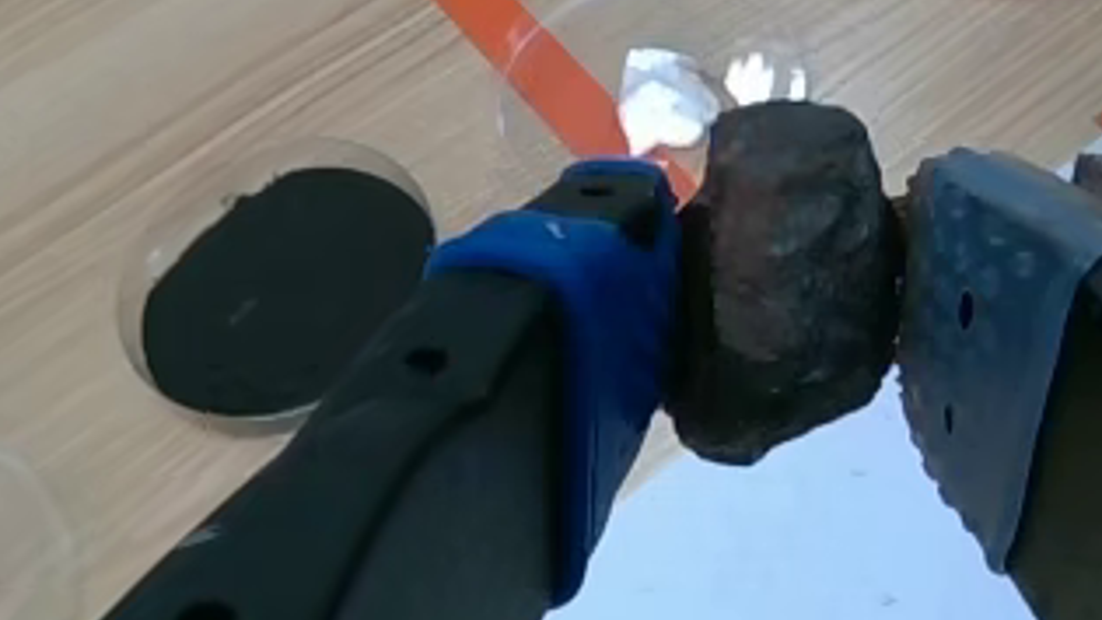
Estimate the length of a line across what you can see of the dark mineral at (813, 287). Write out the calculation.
Actual size: about 2.0 cm
Edges: (685, 275), (897, 295)
Apparent size = sqrt((897 - 685)^2 + (295 - 275)^2) = 213 px
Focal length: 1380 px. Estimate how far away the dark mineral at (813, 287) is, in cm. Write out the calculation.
Distance from the camera = focal length * actual size / apparent size = 1380 * 2.0 / 213 = 13.0 cm
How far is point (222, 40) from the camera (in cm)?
43.1
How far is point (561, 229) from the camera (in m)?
0.117
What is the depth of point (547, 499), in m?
0.114
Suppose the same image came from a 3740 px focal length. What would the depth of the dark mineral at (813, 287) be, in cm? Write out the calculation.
Distance from the camera = focal length * actual size / apparent size = 3740 * 2.0 / 213 = 35.1 cm
